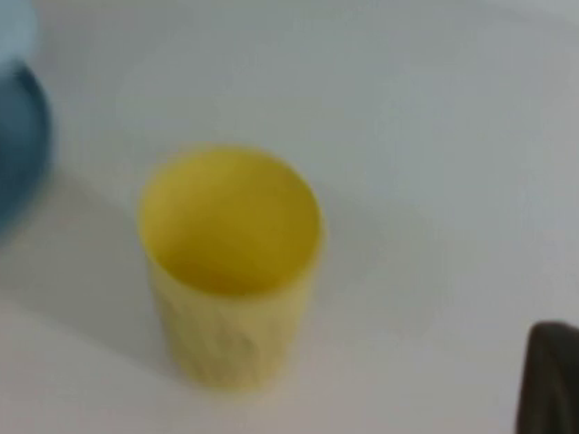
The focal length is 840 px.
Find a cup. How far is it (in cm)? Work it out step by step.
Pixel: (230, 217)
Endpoints: (230, 147), (230, 389)
Apparent span = 389 - 147 = 242 px
Real span ≈ 10.6 cm
Depth = focal length × real span / apparent span = 840 × 10.6 / 242 = 36.8 cm
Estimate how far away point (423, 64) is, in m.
0.534
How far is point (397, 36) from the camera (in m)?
0.550
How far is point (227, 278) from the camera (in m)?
0.403
